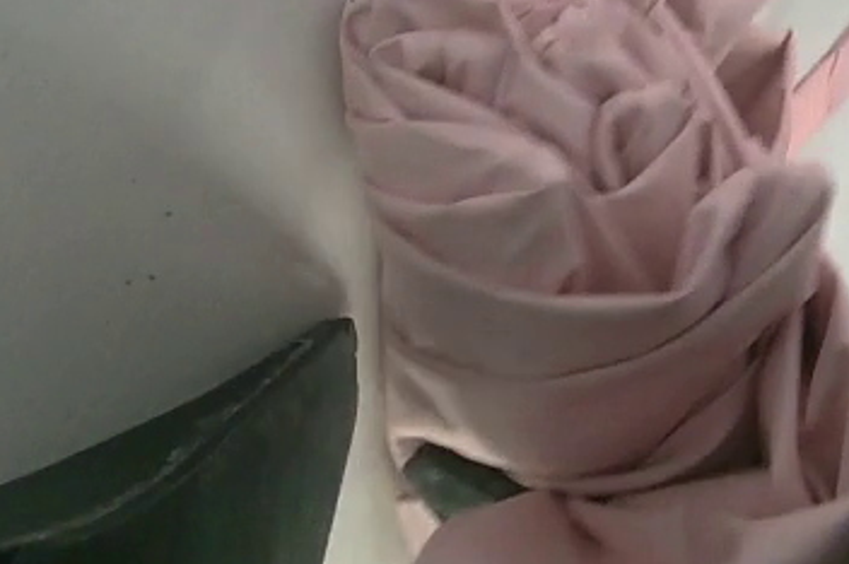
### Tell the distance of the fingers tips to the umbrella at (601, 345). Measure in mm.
44 millimeters.

